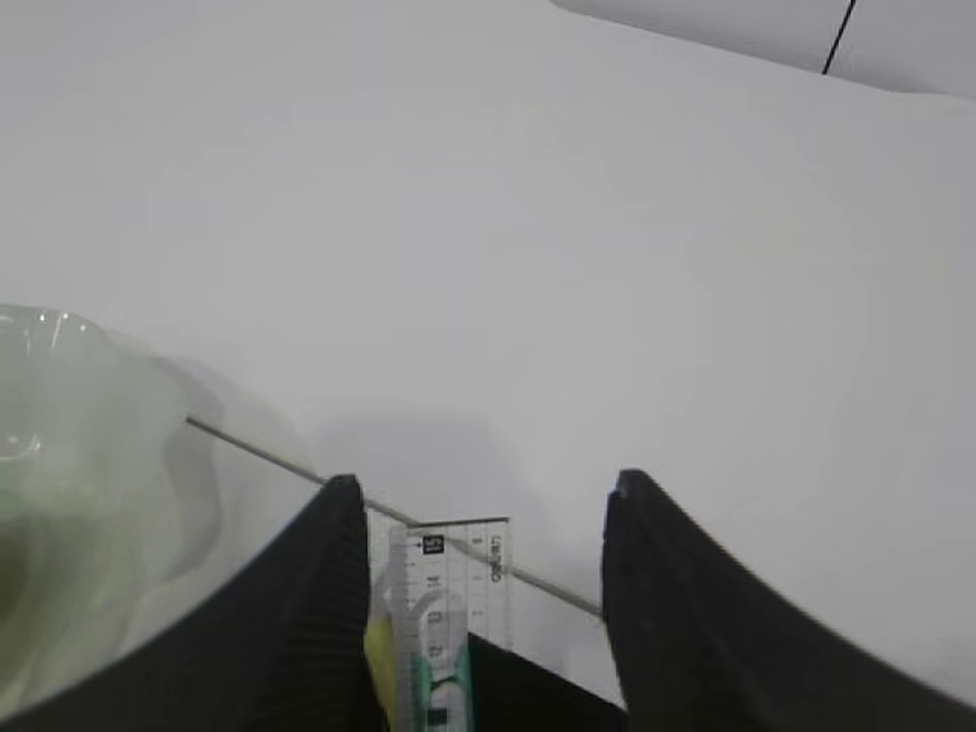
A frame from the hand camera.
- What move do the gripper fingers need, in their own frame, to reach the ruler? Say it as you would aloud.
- one centimetre left, nine centimetres down, four centimetres forward
